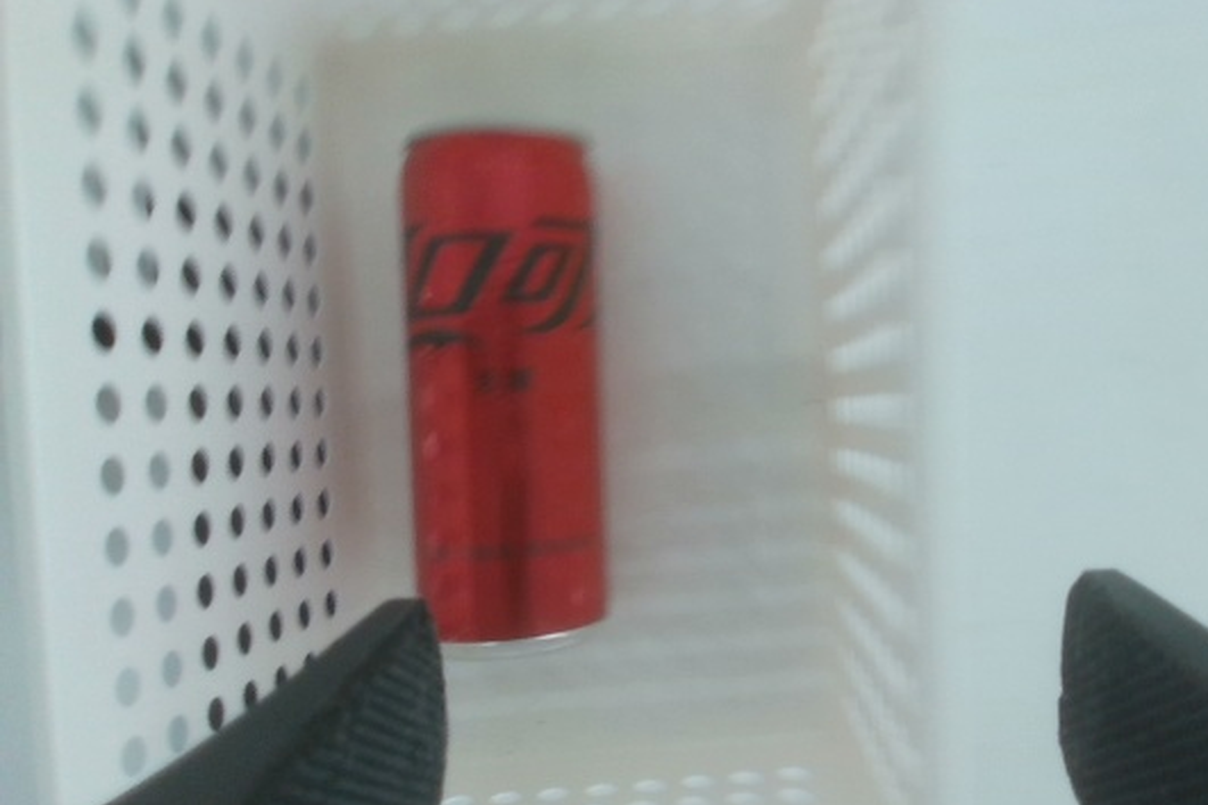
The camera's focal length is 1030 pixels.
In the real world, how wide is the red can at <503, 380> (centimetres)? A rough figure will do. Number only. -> 5
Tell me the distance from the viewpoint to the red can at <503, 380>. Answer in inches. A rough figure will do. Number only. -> 10
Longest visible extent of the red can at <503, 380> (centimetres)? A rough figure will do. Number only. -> 13
